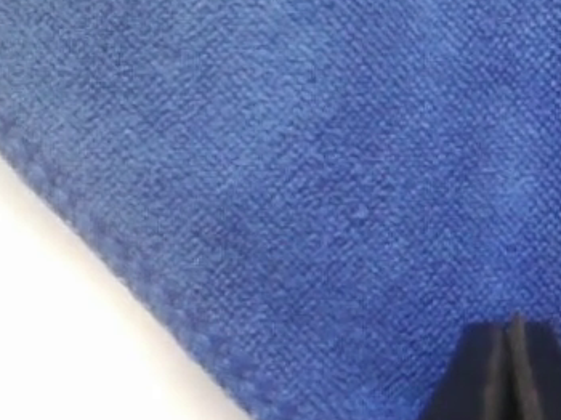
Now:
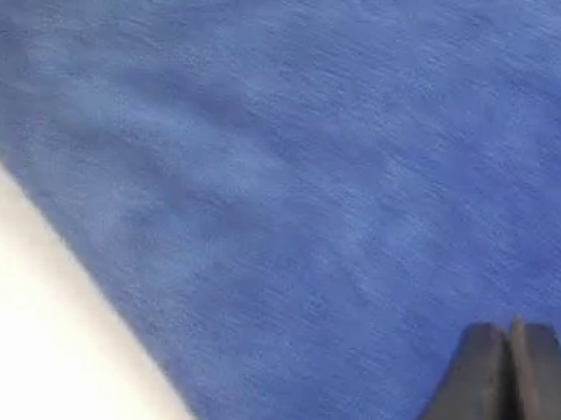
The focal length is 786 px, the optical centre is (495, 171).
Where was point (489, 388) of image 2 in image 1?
on the gripper
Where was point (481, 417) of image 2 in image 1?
on the gripper
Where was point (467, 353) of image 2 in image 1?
on the gripper
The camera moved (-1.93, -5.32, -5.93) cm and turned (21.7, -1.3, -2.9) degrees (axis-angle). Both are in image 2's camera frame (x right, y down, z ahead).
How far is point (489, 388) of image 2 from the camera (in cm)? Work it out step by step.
Same point in image 1: it moves with the camera, so can't triangulate
Depth by eye ≈ 9.4 cm
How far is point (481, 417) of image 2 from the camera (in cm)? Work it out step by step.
Same point in image 1: it moves with the camera, so can't triangulate
Depth by eye ≈ 8.8 cm
